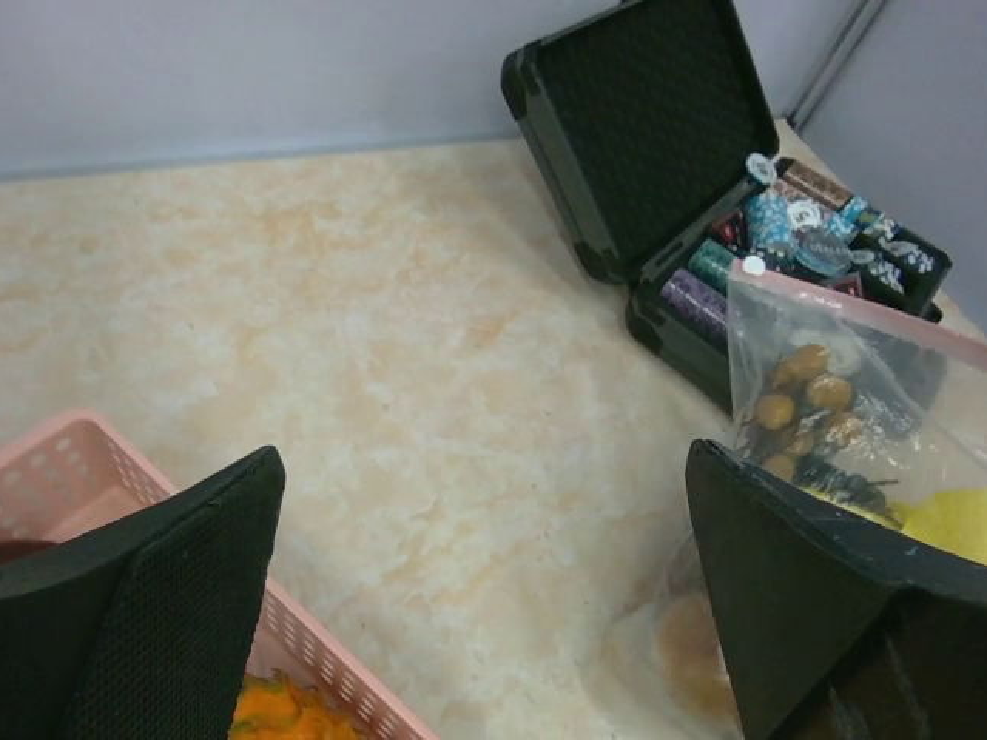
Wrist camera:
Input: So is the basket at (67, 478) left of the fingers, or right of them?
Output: left
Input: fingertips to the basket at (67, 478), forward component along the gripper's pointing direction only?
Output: 12.4 cm
